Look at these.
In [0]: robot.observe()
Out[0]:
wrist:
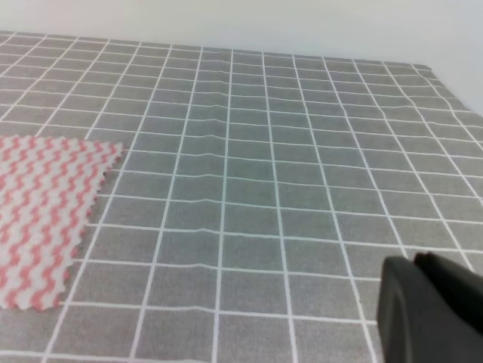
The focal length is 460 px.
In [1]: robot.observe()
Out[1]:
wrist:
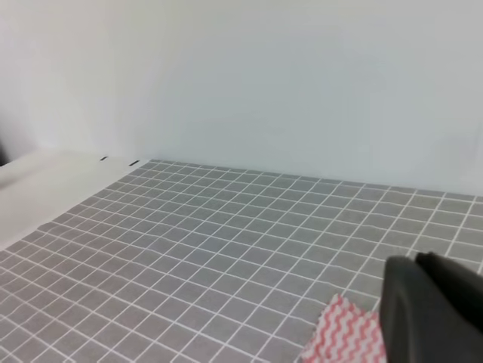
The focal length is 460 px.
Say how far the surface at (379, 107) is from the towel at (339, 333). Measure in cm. About 43.7 cm, straight-line.
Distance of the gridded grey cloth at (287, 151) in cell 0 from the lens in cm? Close to 52.8 cm.
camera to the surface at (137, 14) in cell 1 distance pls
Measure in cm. 104.3 cm.
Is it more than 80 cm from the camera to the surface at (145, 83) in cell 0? No.
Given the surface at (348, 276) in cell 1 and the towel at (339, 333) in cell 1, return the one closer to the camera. The towel at (339, 333) in cell 1 is closer.
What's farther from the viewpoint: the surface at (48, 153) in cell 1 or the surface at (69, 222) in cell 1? Farther: the surface at (48, 153) in cell 1
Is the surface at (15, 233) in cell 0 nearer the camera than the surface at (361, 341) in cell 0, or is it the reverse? It's the surface at (361, 341) in cell 0.
